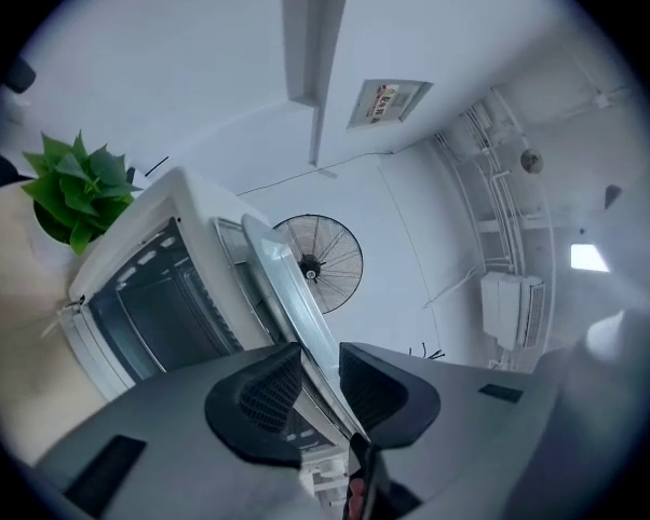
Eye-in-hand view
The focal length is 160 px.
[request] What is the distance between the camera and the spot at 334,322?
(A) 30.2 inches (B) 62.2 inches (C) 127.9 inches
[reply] (B)
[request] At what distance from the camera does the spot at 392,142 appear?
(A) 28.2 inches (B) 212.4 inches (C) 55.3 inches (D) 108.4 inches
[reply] (C)
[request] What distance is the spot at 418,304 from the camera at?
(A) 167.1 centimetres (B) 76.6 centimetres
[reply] (A)
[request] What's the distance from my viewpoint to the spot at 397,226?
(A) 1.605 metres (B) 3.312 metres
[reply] (A)
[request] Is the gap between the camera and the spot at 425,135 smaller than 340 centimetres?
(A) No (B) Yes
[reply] (B)
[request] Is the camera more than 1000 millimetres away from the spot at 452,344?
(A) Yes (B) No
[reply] (A)
